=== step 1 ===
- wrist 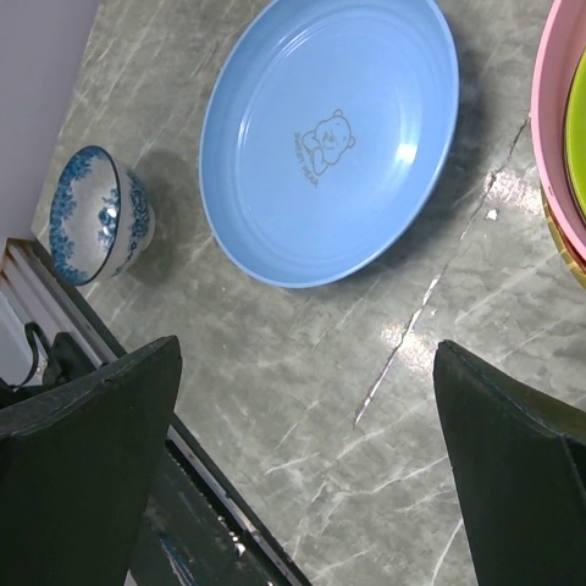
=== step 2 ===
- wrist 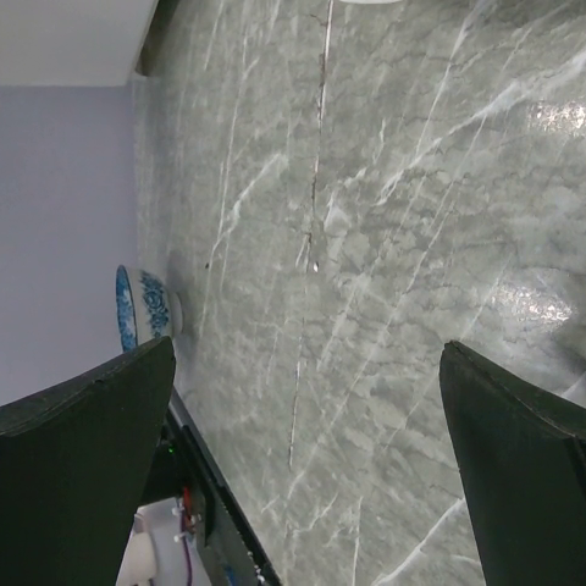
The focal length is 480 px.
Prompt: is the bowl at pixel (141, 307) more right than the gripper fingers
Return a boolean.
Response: false

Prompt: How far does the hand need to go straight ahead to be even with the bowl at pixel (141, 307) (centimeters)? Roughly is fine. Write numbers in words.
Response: twenty-one centimetres

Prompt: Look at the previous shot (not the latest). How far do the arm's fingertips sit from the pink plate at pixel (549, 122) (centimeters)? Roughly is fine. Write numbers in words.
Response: fourteen centimetres

